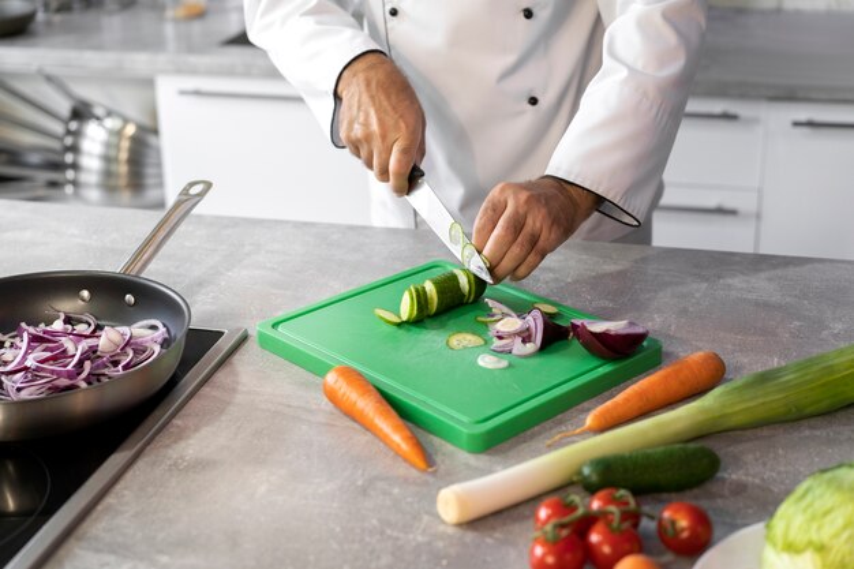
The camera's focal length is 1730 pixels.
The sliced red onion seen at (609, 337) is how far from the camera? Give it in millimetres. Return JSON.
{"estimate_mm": 1778}
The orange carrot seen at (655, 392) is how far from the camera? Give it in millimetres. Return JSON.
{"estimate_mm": 1720}
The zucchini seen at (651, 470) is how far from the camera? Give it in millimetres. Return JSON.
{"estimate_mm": 1573}
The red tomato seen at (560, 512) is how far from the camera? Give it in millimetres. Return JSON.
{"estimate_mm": 1502}
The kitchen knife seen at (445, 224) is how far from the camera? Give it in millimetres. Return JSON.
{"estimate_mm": 1965}
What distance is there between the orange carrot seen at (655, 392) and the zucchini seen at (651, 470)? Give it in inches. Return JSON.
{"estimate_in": 6.4}
